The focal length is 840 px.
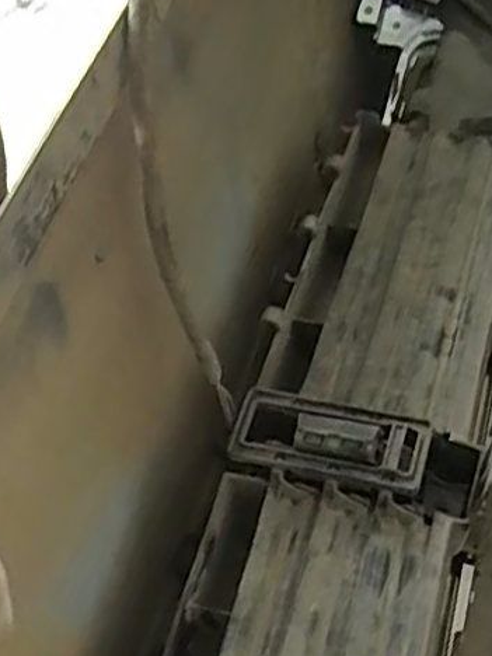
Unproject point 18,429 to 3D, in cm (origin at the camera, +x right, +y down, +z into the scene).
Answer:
(-11.2, 5.1, 42.0)

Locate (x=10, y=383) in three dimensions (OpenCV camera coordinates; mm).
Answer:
(-111, 27, 406)

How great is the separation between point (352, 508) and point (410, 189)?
0.294 metres

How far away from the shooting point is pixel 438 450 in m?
0.540

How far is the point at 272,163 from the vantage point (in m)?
0.816

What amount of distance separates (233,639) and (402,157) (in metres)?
0.428

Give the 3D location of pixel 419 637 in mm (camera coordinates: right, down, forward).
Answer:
(97, 171, 445)

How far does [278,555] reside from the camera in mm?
489

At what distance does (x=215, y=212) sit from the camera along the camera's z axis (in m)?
0.598

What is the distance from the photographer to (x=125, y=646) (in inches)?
20.46

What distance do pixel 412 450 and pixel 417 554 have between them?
0.067 metres

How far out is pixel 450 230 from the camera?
645 mm

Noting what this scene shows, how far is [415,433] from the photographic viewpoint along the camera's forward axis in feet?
1.689

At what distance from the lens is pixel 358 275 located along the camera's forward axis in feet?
2.079

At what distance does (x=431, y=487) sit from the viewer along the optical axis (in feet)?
1.785

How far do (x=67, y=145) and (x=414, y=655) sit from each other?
318 mm

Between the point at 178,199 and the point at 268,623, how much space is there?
282mm
